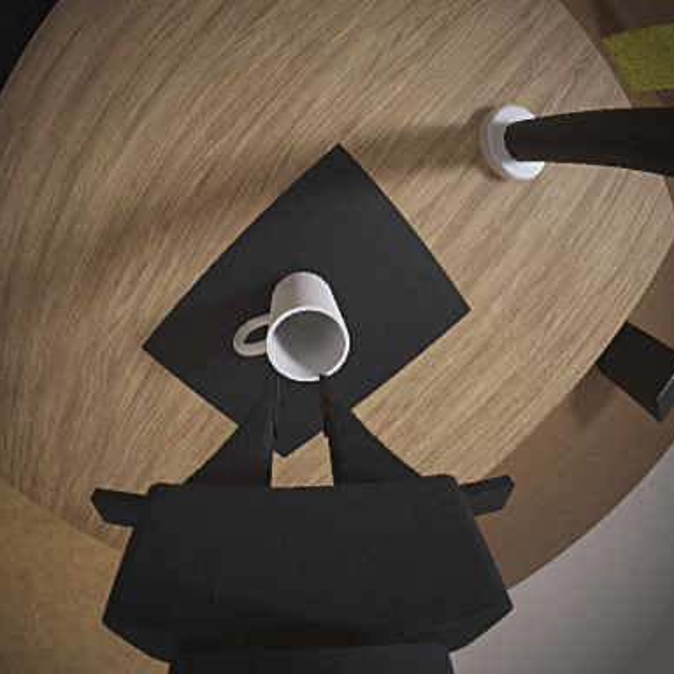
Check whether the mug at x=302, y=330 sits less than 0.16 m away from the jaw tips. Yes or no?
No
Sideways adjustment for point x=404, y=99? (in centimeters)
right 11.3
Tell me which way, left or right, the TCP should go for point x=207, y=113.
left
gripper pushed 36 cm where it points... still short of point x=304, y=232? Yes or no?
No
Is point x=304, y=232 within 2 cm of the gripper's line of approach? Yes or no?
No
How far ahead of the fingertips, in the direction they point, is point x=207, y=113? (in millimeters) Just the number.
213
